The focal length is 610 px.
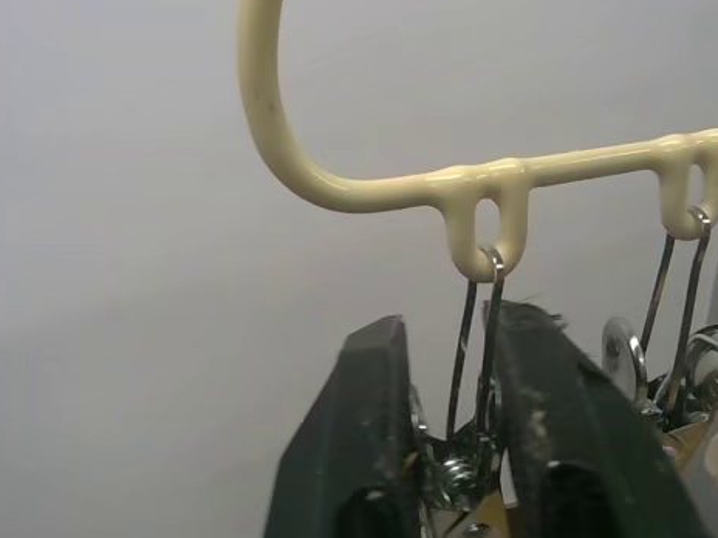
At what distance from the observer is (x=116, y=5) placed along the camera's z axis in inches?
21.64

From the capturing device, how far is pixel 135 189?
0.621m

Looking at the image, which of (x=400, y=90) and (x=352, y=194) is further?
(x=400, y=90)

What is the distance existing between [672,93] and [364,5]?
34.1 centimetres

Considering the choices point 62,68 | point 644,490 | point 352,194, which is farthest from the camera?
point 62,68

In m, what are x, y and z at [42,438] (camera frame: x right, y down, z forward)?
(-0.353, 0.190, 0.697)

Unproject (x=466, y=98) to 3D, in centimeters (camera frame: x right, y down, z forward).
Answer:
(10.8, -17.1, 61.5)

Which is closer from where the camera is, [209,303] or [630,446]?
[630,446]

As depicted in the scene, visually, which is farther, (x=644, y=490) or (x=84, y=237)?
(x=84, y=237)

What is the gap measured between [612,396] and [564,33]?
1.988 feet

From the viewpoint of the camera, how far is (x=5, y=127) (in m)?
0.583

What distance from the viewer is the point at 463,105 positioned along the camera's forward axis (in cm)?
61.7

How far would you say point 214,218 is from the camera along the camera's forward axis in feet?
2.108

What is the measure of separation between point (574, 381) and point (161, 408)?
2.271ft

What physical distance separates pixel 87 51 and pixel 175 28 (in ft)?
0.266

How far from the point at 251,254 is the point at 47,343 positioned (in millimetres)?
236

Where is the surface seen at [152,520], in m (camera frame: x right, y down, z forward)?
(-0.259, 0.315, 0.768)

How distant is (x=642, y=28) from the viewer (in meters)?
0.611

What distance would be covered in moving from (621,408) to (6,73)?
629 mm

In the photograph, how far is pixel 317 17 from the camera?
566 millimetres

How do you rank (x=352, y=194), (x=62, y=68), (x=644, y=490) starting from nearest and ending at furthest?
(x=644, y=490), (x=352, y=194), (x=62, y=68)

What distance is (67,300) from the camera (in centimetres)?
65.1

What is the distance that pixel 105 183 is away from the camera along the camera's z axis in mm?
615
